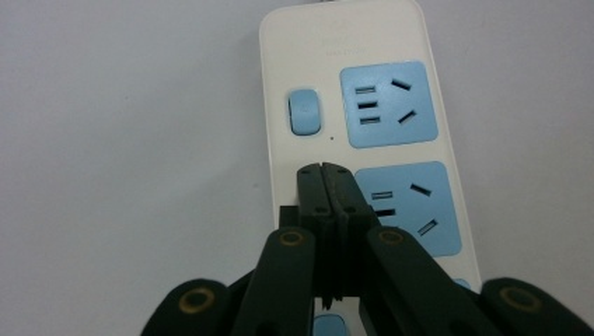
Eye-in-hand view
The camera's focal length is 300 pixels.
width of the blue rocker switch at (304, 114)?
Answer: ~1.2 centimeters
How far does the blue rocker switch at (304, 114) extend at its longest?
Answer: ~1.8 centimeters
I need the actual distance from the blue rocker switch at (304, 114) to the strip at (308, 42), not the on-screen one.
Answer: ~3.3 centimeters
